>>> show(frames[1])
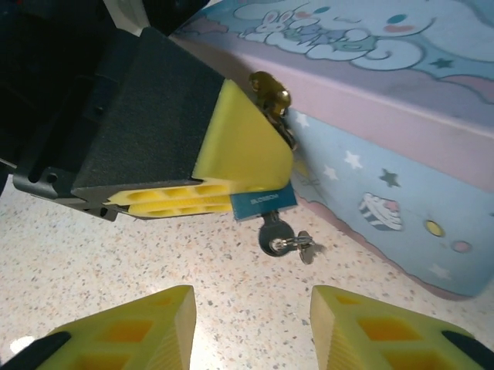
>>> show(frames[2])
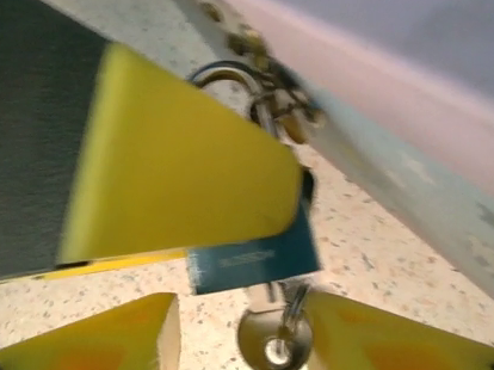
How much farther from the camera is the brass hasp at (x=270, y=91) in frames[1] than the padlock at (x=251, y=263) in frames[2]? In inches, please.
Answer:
1.2 inches
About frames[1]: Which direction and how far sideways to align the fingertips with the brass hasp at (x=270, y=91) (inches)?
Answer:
right 0.3 inches
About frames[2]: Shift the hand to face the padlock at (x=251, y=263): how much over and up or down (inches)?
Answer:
right 0.1 inches and up 0.6 inches
